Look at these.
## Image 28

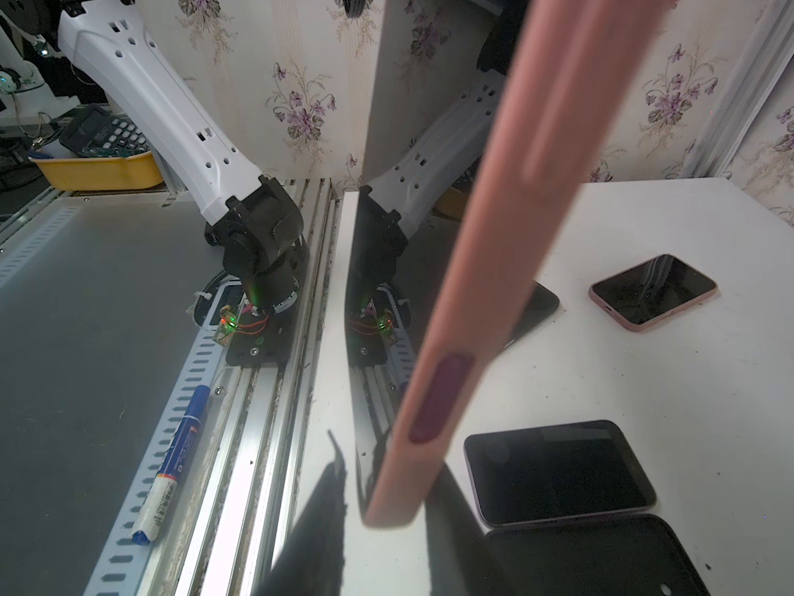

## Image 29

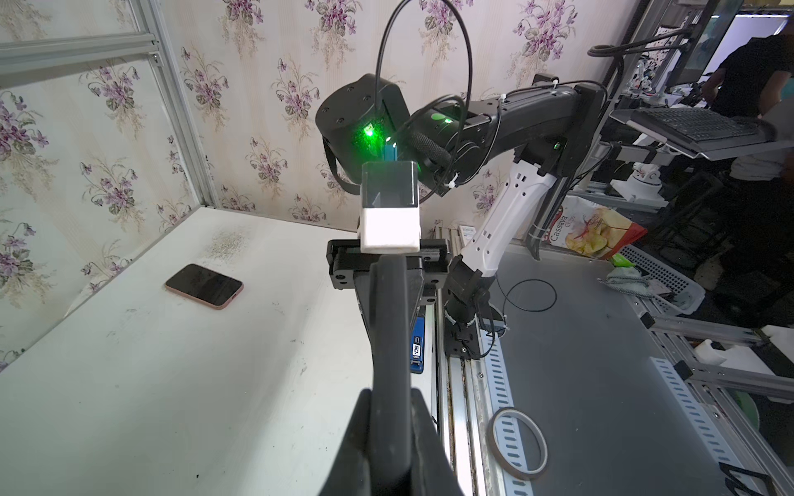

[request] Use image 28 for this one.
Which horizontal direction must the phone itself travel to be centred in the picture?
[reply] left
